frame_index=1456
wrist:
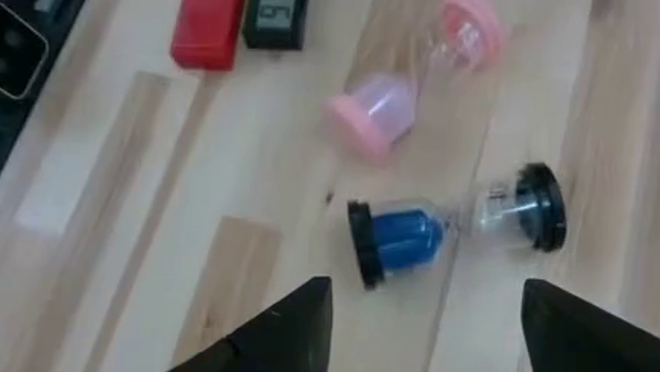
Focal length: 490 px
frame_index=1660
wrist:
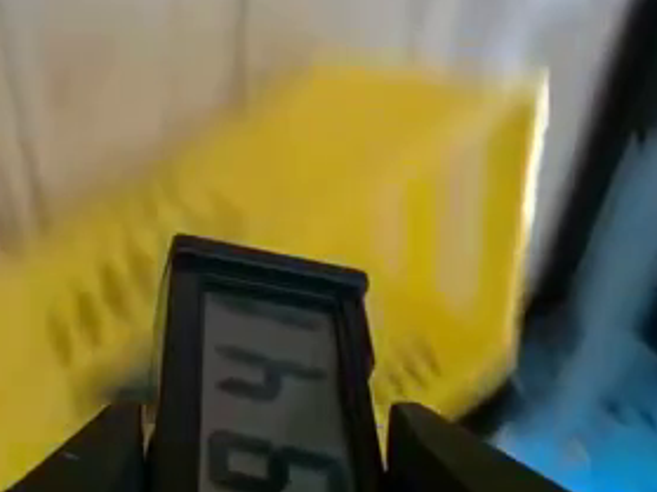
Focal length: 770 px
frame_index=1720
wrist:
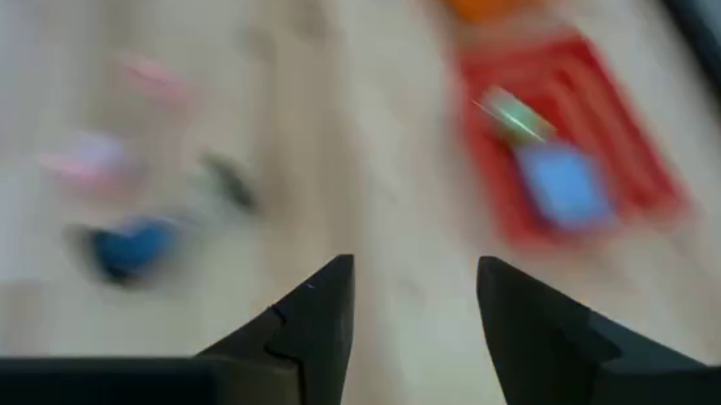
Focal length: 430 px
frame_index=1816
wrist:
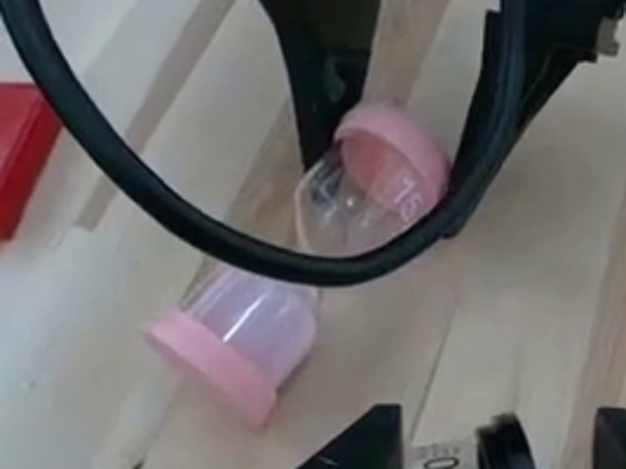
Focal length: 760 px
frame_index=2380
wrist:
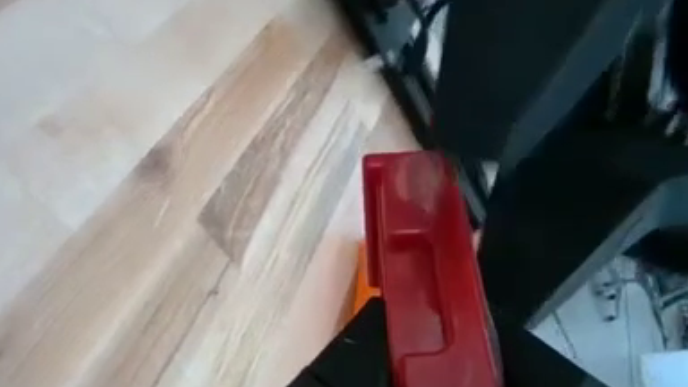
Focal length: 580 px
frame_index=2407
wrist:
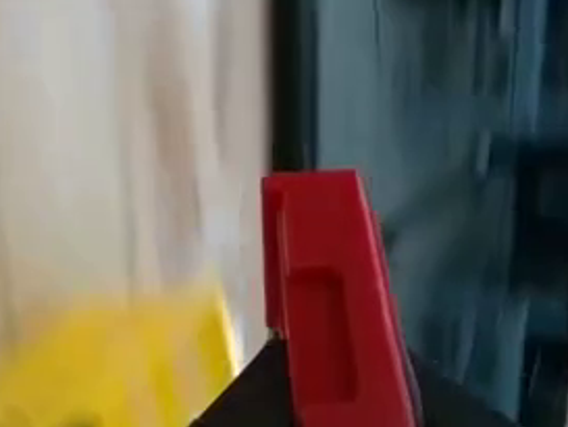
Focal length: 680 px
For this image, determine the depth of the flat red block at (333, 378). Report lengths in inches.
3.1 in
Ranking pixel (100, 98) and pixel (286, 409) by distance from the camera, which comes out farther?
pixel (100, 98)
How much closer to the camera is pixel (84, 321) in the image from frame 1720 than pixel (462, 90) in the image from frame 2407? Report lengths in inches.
83.7 in
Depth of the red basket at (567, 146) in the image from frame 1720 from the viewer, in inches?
12.1 in
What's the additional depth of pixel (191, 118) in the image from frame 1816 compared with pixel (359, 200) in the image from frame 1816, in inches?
2.5 in
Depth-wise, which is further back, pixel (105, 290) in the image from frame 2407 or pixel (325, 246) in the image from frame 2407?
pixel (105, 290) in the image from frame 2407
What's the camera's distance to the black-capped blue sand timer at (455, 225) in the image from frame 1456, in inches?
10.5 in
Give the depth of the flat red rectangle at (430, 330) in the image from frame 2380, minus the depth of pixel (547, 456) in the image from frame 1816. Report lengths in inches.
-5.2 in
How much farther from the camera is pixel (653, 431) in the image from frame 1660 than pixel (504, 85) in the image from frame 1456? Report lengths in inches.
127.8 in
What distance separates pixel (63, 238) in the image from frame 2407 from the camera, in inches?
9.5 in
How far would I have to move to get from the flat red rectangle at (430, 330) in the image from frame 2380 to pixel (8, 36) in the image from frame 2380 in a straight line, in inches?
10.1 in
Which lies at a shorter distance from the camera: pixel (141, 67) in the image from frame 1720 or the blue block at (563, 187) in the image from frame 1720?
the blue block at (563, 187) in the image from frame 1720
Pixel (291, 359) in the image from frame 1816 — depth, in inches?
9.1 in
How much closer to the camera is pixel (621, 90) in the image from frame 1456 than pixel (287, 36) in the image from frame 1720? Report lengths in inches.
4.0 in
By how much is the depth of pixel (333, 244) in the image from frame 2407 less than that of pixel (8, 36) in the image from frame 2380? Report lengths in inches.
6.7 in
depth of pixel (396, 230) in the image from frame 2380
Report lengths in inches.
3.5 in
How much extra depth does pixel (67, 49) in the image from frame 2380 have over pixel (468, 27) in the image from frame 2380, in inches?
7.9 in
